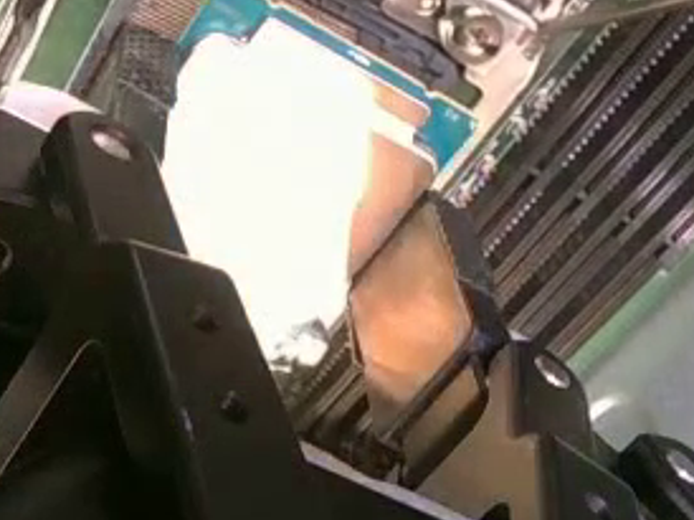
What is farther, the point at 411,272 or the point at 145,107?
the point at 411,272

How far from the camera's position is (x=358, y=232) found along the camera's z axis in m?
0.152

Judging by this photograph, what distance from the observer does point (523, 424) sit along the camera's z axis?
113mm

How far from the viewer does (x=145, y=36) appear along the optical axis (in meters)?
0.134

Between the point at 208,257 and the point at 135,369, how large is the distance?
0.068 m

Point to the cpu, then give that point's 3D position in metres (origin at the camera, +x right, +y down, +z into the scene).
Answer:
(264,143), at (-0.012, -0.017, 0.141)

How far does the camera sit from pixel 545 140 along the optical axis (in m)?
0.168

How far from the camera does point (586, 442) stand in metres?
0.117

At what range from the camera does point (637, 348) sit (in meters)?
0.197

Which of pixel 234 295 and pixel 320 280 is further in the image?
pixel 320 280

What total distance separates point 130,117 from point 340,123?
0.108ft

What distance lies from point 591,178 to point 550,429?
0.070 meters

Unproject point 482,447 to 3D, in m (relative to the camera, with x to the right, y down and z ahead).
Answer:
(0.015, 0.021, 0.116)

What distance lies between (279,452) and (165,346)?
0.012 metres

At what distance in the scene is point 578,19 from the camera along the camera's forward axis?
155 mm

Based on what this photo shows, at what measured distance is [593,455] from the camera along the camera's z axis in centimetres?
11.6

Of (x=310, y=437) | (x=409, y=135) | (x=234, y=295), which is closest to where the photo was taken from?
(x=234, y=295)

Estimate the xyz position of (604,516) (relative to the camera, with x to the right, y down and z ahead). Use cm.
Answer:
(2.4, 2.4, 10.0)
